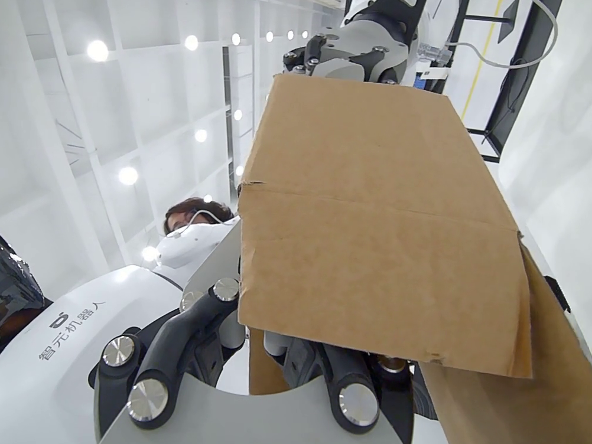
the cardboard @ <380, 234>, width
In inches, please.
2.9
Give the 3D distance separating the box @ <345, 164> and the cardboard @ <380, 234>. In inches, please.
1.0
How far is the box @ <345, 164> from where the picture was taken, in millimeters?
83
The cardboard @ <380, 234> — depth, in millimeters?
70
